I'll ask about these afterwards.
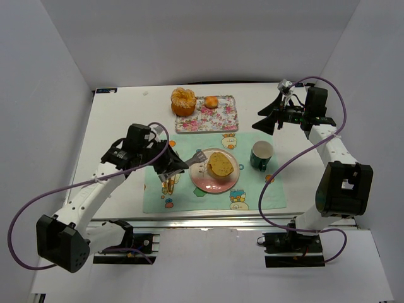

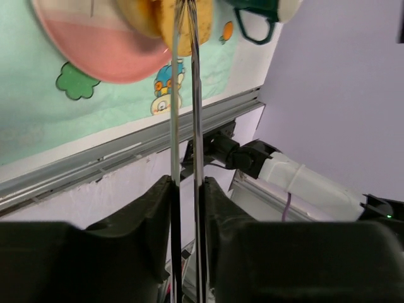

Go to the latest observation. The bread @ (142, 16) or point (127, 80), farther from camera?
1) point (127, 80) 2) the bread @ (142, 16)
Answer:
1) point (127, 80)
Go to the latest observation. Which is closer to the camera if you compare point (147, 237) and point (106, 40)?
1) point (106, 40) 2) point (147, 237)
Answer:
2) point (147, 237)
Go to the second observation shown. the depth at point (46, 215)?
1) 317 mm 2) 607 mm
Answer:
1) 317 mm
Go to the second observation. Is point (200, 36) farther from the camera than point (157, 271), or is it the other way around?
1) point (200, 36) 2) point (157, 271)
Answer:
1) point (200, 36)
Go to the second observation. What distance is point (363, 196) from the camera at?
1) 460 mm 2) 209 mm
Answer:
1) 460 mm
